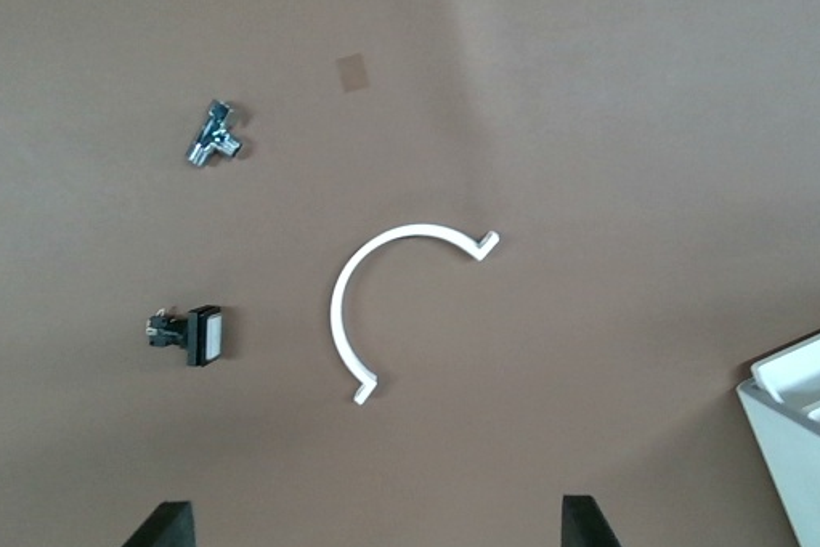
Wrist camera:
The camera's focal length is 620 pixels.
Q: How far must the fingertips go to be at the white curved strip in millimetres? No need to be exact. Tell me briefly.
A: The separation between the fingertips and the white curved strip measures 413 mm.
